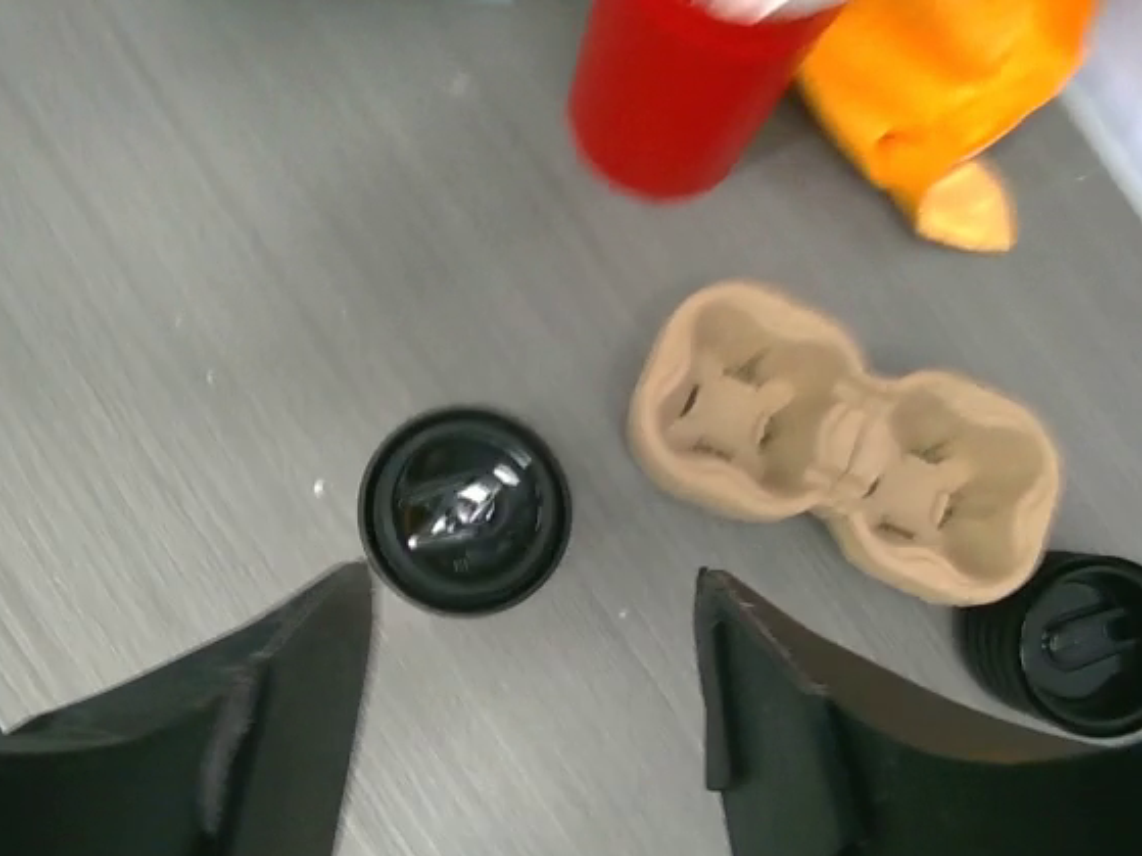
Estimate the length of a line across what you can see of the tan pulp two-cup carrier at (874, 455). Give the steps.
True size ≈ 21.5 cm
Opposite edges: (646, 359), (1048, 529)
Apparent size = √((1048 - 646)² + (529 - 359)²) = 436 px
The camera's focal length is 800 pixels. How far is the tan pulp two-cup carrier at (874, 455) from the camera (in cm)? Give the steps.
Depth = focal length · true size / apparent size = 800 · 21.5 / 436 = 39.4 cm
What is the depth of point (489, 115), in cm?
45.2
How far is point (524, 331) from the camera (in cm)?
44.0
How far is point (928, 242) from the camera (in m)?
0.47
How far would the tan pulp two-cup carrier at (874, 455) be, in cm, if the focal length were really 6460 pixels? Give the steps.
Depth = focal length · true size / apparent size = 6460 · 21.5 / 436 = 318.6 cm
